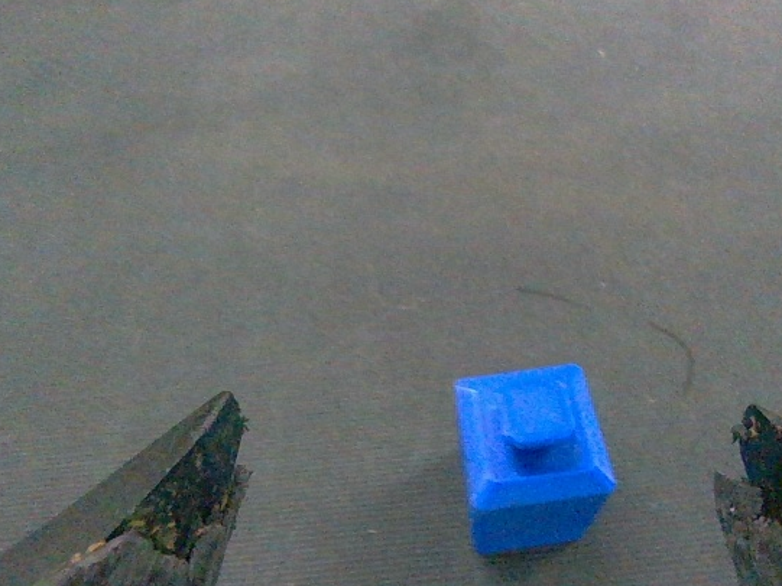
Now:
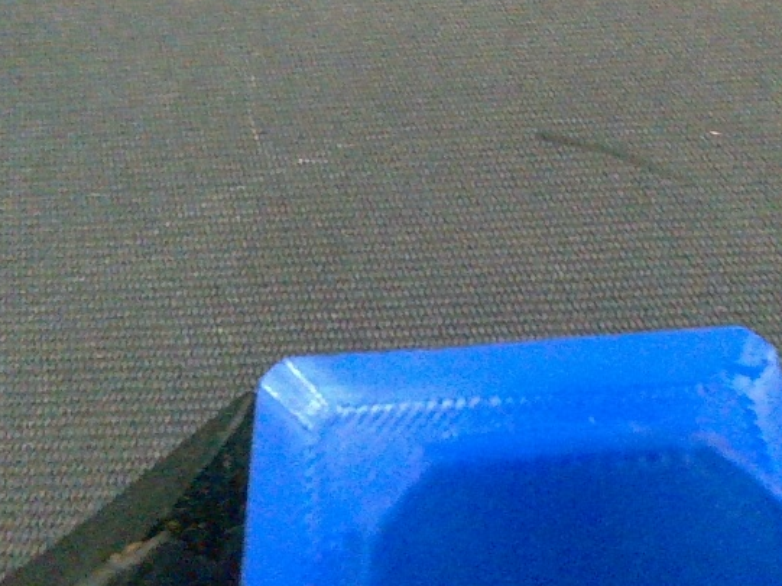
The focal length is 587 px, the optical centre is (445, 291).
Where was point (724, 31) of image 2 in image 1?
[607, 229]
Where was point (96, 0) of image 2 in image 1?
[274, 223]
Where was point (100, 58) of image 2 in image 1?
[285, 256]
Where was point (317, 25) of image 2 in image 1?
[397, 233]
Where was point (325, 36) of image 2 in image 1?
[402, 240]
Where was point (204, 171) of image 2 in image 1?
[354, 314]
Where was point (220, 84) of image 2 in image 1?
[352, 268]
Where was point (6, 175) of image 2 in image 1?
[253, 321]
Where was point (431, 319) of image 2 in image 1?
hidden
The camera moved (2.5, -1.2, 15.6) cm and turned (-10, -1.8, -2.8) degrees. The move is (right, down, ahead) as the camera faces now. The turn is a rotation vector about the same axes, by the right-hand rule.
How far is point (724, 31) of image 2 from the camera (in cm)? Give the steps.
In image 1: (607, 229)
Lens distortion: small
With the camera's turn undone = (607, 229) rotated by (10, 1.8, 2.8) degrees = (638, 130)
Shift in y = 130 − 31 = 99 px
Pixels from centre = 130 − 291 = -161 px
Depth = (focal length × move down − pixels from centre × move ahead) ÷ shift = (587 × (-1.2) − (-161) × 15.6) ÷ 99 = (-704.4 − (-2511.6)) ÷ 99 = 1807.2 ÷ 99 = 18.3 cm
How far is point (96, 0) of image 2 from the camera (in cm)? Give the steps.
In image 1: (274, 223)
Lens distortion: small
With the camera's turn undone = (274, 223) rotated by (10, 1.8, 2.8) degrees = (294, 109)
Shift in x = 294 − 96 = 198 px
Pixels from centre = 294 − 445 = -151 px
Depth = (focal length × move right − pixels from centre × move ahead) ÷ shift = (587 × 2.5 − (-151) × 15.6) ÷ 198 = (1467.5 − (-2355.6)) ÷ 198 = 3823.1 ÷ 198 = 19.3 cm
